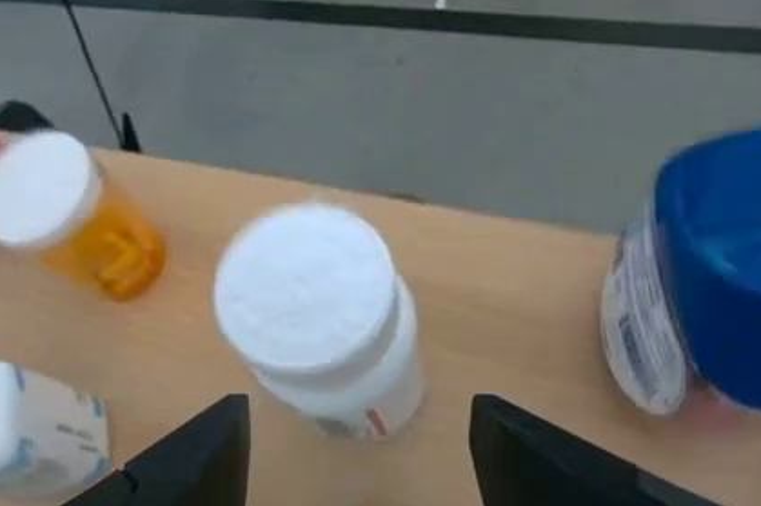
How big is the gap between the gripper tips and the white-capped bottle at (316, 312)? approximately 3.6 cm
